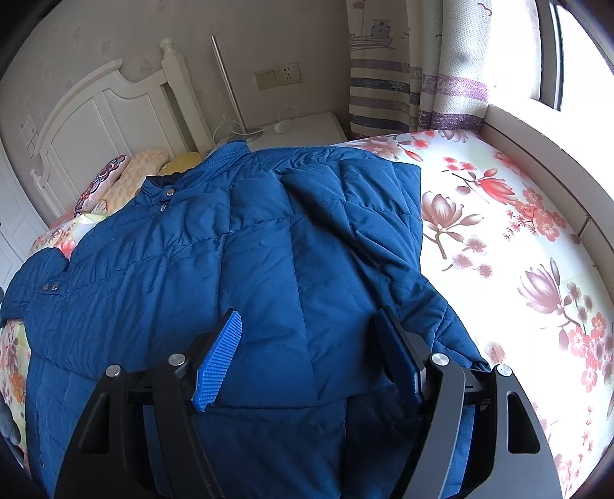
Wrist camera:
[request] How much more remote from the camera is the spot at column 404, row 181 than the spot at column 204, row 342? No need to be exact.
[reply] 10 centimeters.
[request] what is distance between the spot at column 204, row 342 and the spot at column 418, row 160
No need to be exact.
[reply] 28 centimeters.
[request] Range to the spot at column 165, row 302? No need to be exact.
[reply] 14 centimeters.
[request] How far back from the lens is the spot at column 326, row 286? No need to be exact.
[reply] 13 centimeters.
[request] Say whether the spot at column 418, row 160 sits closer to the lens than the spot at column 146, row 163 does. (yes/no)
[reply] Yes.
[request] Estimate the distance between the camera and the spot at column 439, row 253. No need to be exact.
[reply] 16 centimeters.
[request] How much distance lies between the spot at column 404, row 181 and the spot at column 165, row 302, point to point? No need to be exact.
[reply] 21 centimeters.
